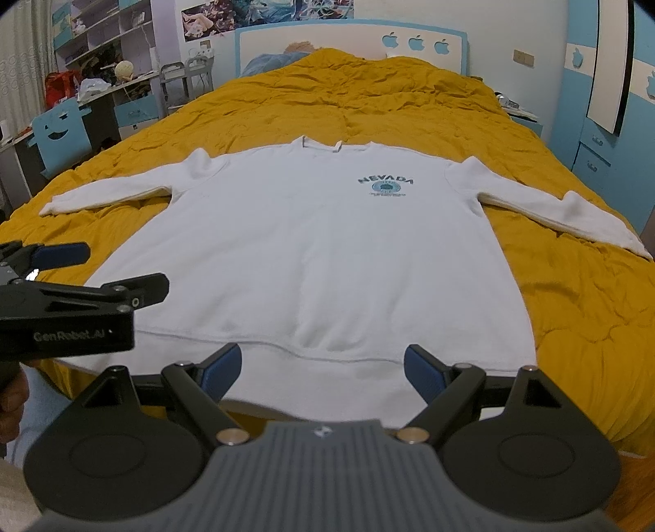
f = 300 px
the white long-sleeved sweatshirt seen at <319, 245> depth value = 14 inches
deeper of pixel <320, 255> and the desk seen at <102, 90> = The desk seen at <102, 90>
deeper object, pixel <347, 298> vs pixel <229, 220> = Pixel <229, 220>
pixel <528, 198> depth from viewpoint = 17 inches
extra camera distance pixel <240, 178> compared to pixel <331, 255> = 8 inches
